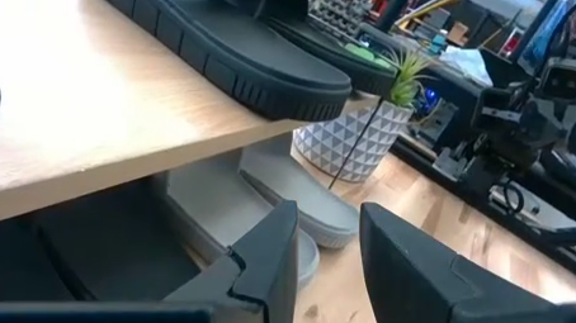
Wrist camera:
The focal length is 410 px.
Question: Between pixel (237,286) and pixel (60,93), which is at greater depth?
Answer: pixel (60,93)

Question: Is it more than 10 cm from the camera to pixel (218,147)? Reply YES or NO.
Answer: YES

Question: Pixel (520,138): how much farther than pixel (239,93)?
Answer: 41.8 cm

